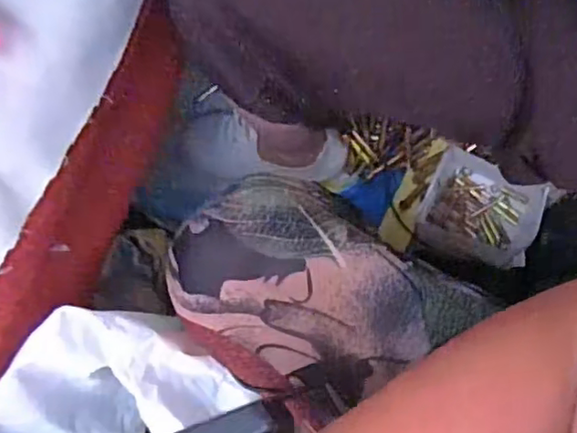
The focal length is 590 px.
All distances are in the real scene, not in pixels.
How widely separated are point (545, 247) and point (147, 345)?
0.51 meters

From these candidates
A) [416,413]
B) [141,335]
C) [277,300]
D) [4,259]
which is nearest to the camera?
[416,413]

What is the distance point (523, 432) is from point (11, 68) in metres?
0.38

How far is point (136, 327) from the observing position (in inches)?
18.66

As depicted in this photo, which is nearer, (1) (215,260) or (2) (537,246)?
(1) (215,260)

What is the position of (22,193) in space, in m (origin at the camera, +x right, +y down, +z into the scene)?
(-0.161, -0.008, 0.435)

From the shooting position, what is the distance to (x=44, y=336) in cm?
46.9

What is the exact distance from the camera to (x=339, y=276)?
0.37 metres

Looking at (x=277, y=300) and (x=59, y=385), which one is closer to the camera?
(x=277, y=300)

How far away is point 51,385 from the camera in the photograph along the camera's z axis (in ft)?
1.63

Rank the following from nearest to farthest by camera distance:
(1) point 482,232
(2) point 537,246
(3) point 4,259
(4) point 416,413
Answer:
(4) point 416,413
(3) point 4,259
(2) point 537,246
(1) point 482,232

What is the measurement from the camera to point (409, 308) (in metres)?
0.36

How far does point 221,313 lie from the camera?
390 millimetres

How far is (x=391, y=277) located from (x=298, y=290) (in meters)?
0.06

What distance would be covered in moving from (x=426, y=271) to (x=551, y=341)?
14.3 centimetres

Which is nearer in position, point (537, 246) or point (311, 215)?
point (311, 215)

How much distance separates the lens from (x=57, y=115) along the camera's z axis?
0.44 meters

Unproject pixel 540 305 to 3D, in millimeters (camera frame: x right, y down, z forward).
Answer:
(119, 41, 260)

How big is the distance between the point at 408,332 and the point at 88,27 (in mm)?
282

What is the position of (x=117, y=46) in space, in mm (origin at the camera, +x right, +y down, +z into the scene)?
(-106, -107, 463)

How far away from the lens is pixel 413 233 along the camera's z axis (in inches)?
33.18

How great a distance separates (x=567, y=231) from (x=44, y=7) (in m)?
0.59

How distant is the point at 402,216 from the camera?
2.786 feet
